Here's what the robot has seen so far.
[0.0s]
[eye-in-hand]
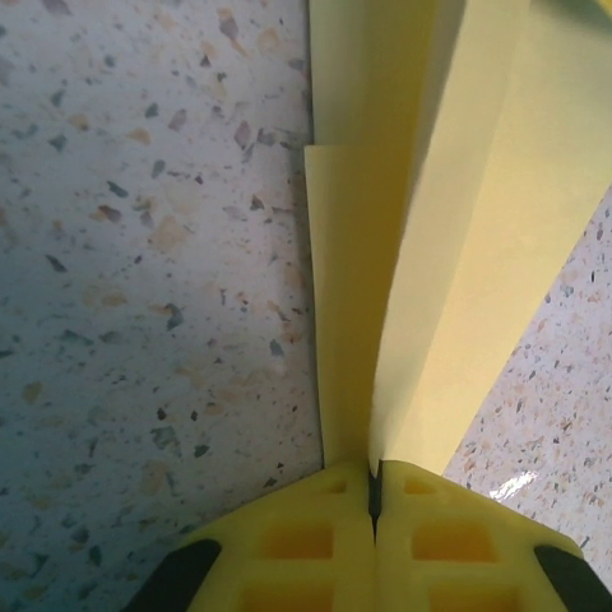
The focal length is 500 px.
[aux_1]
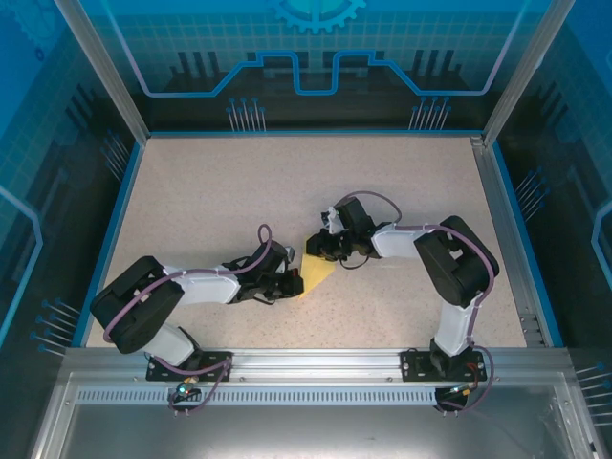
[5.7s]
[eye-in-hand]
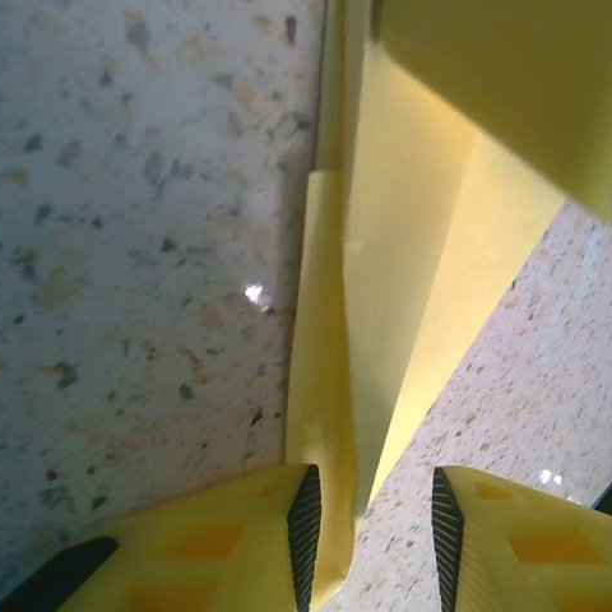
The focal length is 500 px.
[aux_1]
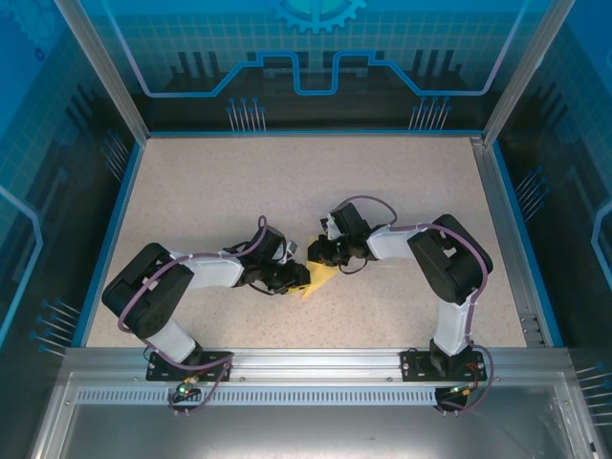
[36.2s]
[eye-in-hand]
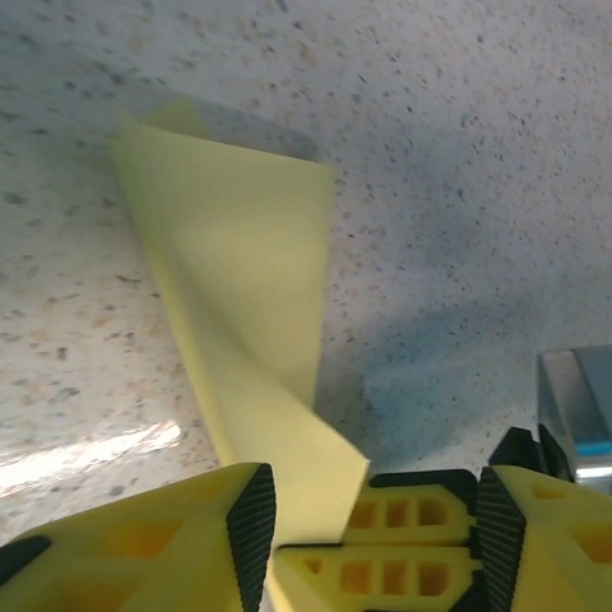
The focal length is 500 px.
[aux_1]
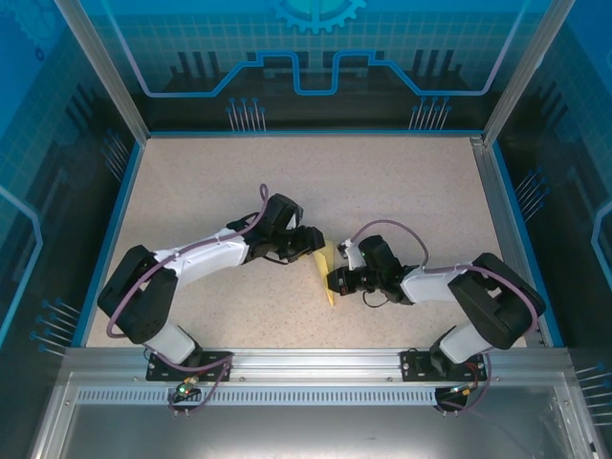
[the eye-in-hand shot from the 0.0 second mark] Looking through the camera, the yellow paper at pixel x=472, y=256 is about 101 mm away.
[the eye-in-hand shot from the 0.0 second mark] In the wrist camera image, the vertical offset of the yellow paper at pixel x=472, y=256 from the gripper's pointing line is 36 mm up.
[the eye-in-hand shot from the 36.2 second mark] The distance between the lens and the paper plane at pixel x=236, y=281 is 164 mm.
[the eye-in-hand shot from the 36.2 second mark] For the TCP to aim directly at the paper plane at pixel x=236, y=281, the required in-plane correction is 47 mm to the left and 6 mm up.
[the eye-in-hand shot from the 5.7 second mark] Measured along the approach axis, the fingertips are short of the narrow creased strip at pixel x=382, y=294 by 16 mm.
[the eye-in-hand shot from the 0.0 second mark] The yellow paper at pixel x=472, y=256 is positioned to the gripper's right.
